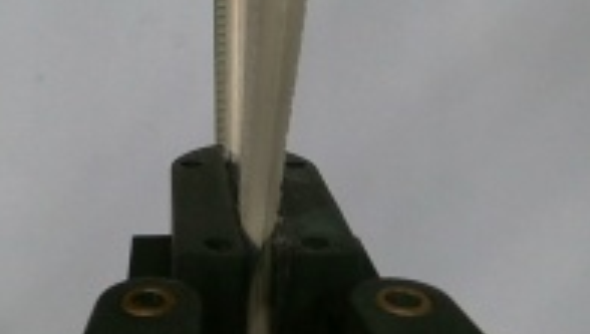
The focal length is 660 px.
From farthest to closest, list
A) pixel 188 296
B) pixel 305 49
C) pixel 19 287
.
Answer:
1. pixel 305 49
2. pixel 19 287
3. pixel 188 296

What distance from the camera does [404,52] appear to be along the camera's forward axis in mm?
281

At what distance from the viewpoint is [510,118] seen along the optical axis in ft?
0.890

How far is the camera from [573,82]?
0.276 m

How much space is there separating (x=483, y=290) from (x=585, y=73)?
3.81 inches

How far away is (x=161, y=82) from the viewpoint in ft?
0.914

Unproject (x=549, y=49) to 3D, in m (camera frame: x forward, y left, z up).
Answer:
(0.281, -0.099, 0.046)

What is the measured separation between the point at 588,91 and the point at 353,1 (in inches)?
3.89

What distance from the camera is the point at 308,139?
26.9 cm

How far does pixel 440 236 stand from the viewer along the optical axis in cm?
25.6

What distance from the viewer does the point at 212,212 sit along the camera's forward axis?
0.095 m

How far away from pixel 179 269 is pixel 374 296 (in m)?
0.025

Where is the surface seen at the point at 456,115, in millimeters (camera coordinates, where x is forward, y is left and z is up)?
(272, -62, 20)

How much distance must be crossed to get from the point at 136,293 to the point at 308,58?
0.706 ft

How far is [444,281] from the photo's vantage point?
25.0 centimetres

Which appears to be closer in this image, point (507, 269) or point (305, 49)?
point (507, 269)

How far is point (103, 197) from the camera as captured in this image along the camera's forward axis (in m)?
0.261

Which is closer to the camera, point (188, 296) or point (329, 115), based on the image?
point (188, 296)

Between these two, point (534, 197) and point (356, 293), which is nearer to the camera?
point (356, 293)

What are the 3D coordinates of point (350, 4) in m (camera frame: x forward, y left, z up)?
(0.289, -0.022, 0.069)

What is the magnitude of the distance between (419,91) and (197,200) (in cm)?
19.2

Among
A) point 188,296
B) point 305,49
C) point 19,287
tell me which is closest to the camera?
point 188,296
